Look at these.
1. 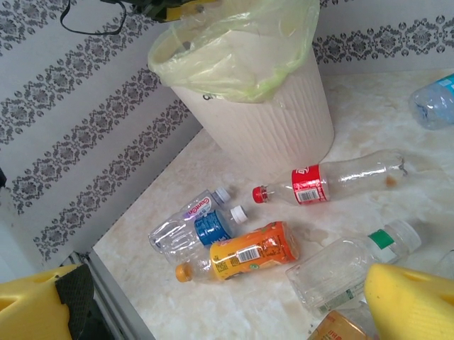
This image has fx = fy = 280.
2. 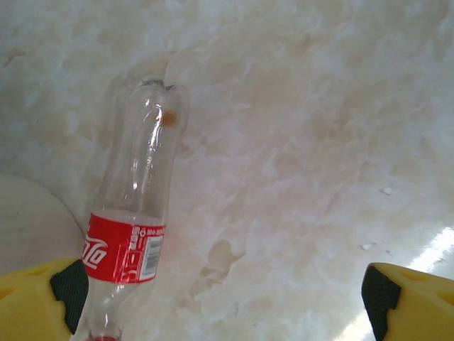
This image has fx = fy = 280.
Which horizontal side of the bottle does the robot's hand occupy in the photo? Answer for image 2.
right

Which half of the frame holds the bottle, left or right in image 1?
right

